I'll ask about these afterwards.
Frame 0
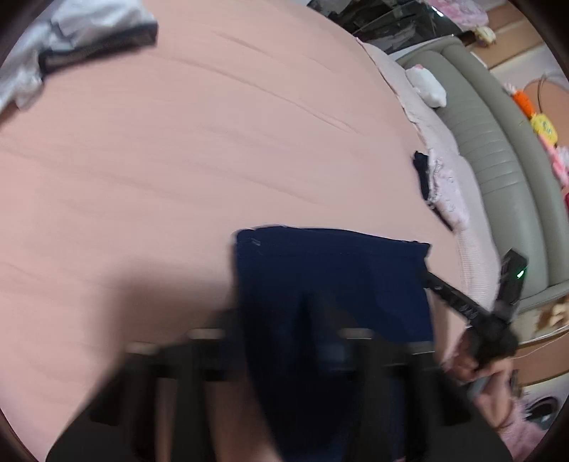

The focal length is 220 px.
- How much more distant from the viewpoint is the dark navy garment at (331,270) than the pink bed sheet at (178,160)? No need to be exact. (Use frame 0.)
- ~3 cm.
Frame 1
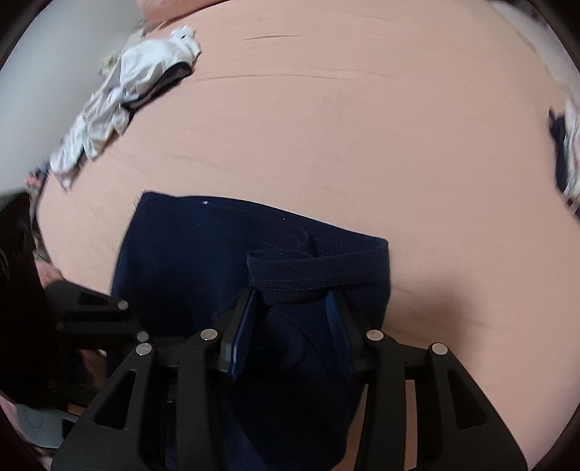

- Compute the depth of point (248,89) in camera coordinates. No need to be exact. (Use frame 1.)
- ~22 cm.
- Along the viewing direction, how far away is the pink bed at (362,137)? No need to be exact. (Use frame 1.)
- ~17 cm.
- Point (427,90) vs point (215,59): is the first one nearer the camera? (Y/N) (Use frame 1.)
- Y.
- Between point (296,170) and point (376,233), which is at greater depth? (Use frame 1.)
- Point (296,170).
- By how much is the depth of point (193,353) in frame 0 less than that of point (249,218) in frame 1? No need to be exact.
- 9 cm.
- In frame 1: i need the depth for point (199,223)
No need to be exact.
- ~17 cm.
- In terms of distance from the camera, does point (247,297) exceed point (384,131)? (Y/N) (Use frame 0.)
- N.
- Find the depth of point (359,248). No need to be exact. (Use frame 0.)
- ~19 cm.
